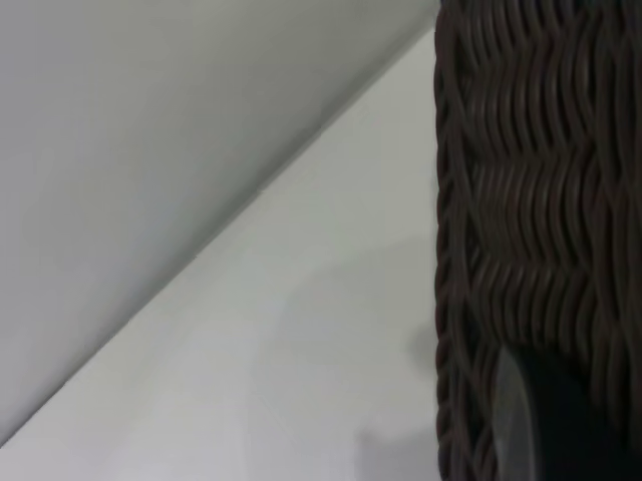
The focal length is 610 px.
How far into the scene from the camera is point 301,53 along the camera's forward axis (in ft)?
1.07

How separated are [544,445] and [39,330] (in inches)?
13.78

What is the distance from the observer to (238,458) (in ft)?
1.17

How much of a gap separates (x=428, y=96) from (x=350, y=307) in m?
0.14

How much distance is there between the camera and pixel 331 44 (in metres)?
0.34

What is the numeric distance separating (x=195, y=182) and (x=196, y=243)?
5.5 cm

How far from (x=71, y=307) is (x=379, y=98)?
0.23 metres

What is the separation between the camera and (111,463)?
0.38 metres

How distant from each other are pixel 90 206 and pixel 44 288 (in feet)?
0.20

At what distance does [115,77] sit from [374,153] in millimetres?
162

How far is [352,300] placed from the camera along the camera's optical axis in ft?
1.17

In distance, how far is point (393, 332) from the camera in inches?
13.61

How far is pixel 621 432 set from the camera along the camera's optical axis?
9.6 cm

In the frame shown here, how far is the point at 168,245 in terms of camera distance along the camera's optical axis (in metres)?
0.39

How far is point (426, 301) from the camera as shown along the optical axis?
0.34 meters

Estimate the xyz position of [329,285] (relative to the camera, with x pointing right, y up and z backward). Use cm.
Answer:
(0.1, -2.2, -36.3)

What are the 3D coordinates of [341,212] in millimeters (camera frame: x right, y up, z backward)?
(8, 21, -371)

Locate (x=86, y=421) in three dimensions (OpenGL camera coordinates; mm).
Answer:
(-153, -111, -394)
